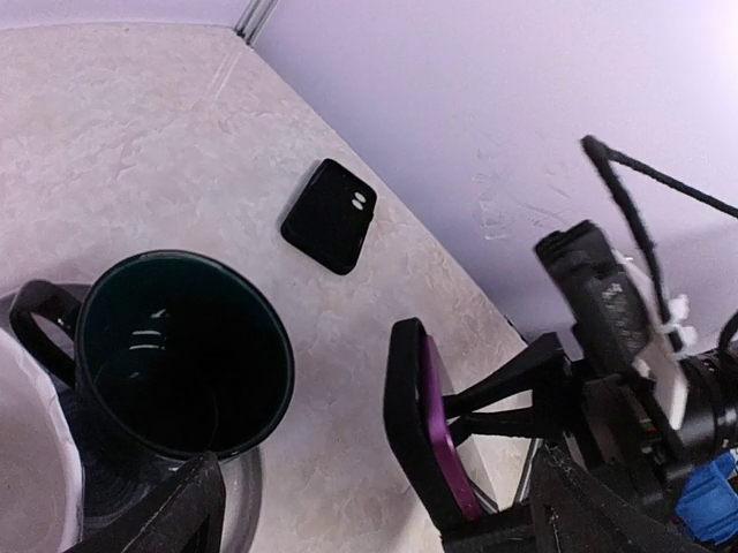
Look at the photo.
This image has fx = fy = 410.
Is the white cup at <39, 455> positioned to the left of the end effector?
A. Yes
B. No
A
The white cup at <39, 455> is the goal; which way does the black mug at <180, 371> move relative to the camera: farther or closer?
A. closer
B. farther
A
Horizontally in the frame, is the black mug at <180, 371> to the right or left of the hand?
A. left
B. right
A
